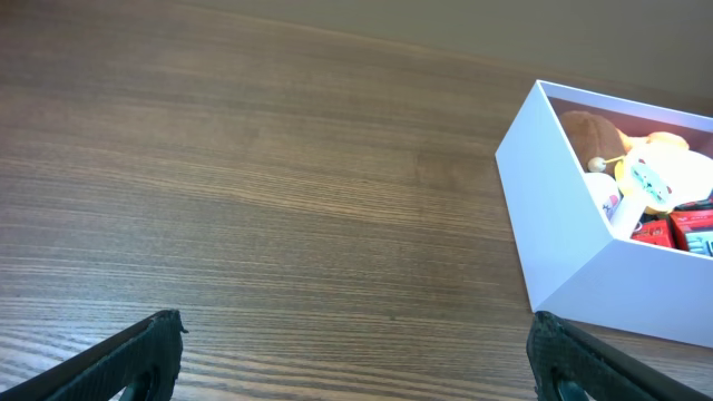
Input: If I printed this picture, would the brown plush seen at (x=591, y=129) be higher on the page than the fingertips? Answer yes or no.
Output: yes
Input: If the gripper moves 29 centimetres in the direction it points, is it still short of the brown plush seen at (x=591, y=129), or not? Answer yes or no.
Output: no
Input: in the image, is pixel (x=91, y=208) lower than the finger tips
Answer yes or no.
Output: no
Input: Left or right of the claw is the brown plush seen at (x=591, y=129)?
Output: right
